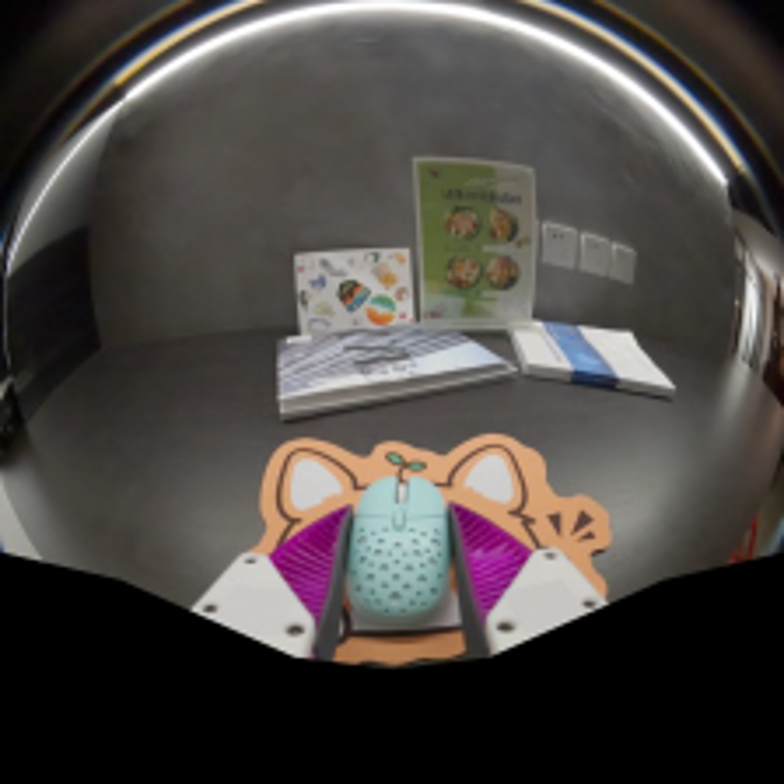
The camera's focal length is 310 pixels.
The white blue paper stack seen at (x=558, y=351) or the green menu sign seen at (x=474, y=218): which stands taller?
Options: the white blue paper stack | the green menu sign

the green menu sign

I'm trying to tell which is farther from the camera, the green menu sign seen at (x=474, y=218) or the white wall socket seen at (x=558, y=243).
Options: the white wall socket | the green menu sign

the white wall socket

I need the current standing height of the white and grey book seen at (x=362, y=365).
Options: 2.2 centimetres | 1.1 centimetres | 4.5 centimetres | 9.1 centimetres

2.2 centimetres

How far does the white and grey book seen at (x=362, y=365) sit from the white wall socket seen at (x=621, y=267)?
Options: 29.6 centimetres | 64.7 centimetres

64.7 centimetres

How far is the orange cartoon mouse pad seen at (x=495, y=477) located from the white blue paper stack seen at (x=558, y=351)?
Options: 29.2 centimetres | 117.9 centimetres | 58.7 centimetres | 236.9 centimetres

29.2 centimetres

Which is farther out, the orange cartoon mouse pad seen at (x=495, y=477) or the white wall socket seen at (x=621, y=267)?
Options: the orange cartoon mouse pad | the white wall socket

the white wall socket

